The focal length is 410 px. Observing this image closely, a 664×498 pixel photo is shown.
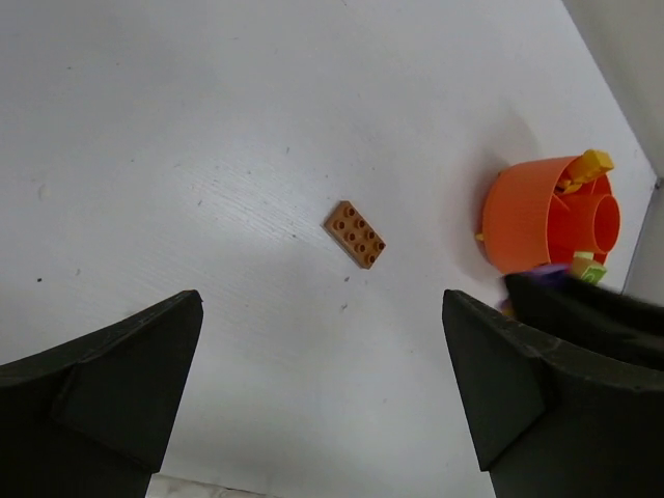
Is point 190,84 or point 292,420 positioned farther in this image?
point 292,420

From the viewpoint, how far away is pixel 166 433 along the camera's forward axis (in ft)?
0.399

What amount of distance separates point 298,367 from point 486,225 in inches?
10.51

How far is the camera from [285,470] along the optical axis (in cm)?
37.1

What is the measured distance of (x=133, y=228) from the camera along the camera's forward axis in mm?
285

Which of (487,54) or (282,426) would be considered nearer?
(282,426)

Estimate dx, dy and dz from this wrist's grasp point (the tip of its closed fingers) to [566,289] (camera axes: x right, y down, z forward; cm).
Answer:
(15.4, 0.6, 10.7)

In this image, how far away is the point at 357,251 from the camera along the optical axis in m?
0.380

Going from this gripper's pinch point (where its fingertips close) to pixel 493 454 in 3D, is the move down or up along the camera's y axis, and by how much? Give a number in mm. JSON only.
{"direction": "down", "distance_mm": 36}

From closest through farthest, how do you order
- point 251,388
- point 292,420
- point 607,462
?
point 607,462 < point 251,388 < point 292,420

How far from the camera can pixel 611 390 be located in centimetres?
5.9

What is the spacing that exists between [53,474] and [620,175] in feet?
2.755

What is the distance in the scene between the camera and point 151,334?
0.111m

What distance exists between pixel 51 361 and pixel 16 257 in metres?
0.218

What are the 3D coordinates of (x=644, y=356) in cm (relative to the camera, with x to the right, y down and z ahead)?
(15.1, 4.9, 19.5)

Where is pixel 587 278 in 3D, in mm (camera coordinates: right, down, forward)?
(270, 25, 429)

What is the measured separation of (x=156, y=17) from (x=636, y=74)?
0.720 metres

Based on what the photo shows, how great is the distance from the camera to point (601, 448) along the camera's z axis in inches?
2.48

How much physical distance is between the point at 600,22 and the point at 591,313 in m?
0.585

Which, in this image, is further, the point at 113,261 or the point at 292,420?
the point at 292,420

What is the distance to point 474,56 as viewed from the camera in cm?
46.4

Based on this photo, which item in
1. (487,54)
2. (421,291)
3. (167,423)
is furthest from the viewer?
(487,54)

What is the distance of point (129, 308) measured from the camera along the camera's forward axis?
288mm

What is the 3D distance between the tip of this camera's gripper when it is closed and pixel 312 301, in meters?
0.224

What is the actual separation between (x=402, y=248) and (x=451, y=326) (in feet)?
0.947

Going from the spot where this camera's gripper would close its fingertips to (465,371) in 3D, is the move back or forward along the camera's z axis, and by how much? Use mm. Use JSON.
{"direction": "back", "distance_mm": 24}

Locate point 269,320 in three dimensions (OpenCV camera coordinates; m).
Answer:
(-0.056, 0.056, 0.349)
